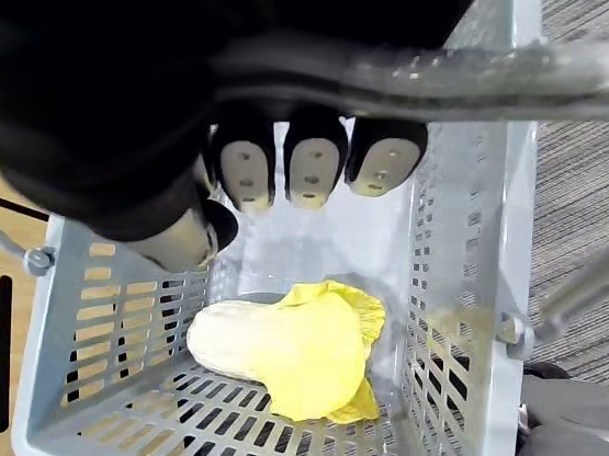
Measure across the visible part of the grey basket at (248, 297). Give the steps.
True span ≈ 26.4 cm
Edges: (35, 297), (527, 297)
Span in the image = 527 − 35 = 492 px
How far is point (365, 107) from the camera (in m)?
0.068
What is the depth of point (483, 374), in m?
0.128
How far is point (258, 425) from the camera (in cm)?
23.8
